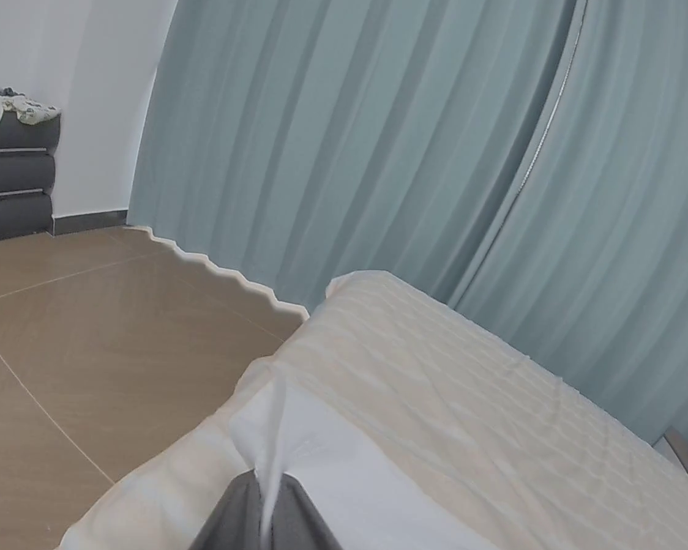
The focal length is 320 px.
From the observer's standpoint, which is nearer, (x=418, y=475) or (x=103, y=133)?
(x=418, y=475)

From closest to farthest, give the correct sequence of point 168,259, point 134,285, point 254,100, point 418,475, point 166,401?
point 418,475, point 166,401, point 134,285, point 254,100, point 168,259

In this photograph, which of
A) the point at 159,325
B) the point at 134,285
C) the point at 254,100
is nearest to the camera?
the point at 159,325

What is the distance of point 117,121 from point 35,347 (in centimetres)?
112.3

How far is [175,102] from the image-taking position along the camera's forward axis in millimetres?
1257

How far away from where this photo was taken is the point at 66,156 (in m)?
0.999

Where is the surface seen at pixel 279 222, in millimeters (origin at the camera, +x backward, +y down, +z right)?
(-1346, -228, -272)

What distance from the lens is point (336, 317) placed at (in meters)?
0.570

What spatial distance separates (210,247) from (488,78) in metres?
1.358

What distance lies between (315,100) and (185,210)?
79.9 centimetres

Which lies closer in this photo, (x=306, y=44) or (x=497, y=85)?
(x=497, y=85)

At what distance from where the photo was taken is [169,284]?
1170mm

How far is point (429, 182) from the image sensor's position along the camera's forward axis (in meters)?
1.156

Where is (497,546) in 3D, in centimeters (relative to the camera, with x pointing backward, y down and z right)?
(-24.9, 26.5, 17.7)

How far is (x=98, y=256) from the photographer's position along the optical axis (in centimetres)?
109.6

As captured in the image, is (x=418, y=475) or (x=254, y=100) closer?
(x=418, y=475)

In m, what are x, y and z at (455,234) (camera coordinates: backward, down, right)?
(-1.162, -0.151, 0.407)

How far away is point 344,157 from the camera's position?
1214 millimetres

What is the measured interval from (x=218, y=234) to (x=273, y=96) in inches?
26.36

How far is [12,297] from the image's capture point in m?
0.651

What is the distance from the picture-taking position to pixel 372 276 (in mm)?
884

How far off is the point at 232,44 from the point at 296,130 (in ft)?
1.632

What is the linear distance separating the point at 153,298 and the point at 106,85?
983mm
